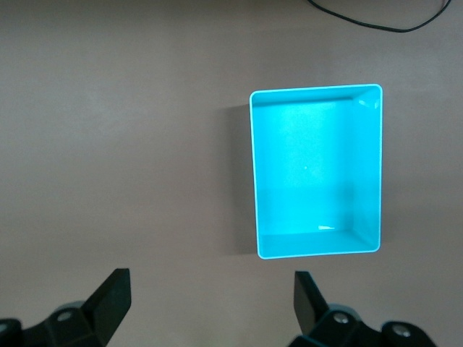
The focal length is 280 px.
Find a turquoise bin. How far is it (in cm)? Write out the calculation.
Position in the image: (317, 135)
Opposite edges: (254, 174), (380, 168)
Size in the image = sqrt((380 - 254)**2 + (174 - 168)**2) = 126 px
Real size ~ 25.1 cm
Depth = focal length * real size / size in the image = 280 * 25.1 / 126 = 55.8 cm
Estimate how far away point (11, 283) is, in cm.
66.2
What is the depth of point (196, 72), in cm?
59.3
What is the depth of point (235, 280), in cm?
66.0
